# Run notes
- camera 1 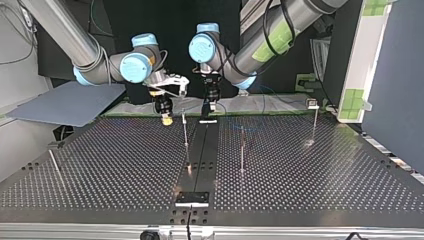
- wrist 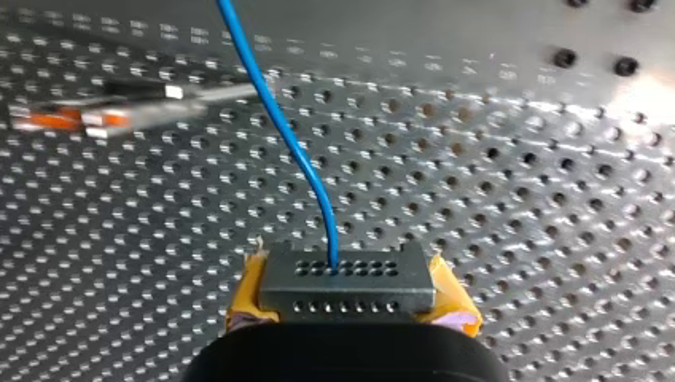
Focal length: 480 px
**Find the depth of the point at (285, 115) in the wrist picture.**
Looking through the camera, the point at (285, 115) in the wrist picture is about 294 millimeters away.

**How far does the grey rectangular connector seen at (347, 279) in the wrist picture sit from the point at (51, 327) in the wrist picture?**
The real-world distance between the point at (51, 327) in the wrist picture and the grey rectangular connector seen at (347, 279) in the wrist picture is approximately 372 millimeters.

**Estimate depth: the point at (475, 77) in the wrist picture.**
From the look of it, the point at (475, 77) in the wrist picture is 264 millimeters from the camera.

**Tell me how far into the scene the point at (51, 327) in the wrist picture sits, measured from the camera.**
The point at (51, 327) in the wrist picture sits 391 millimeters from the camera.

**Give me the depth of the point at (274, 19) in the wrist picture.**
From the lens, the point at (274, 19) in the wrist picture is about 277 millimeters away.

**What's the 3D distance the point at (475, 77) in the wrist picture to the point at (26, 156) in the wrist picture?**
The 3D distance between the point at (475, 77) in the wrist picture and the point at (26, 156) in the wrist picture comes to 310 millimeters.

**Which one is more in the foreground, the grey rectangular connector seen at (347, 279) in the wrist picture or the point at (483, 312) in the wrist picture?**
Comparing how far the grey rectangular connector seen at (347, 279) in the wrist picture and the point at (483, 312) in the wrist picture are from the camera, the nearer is the grey rectangular connector seen at (347, 279) in the wrist picture.

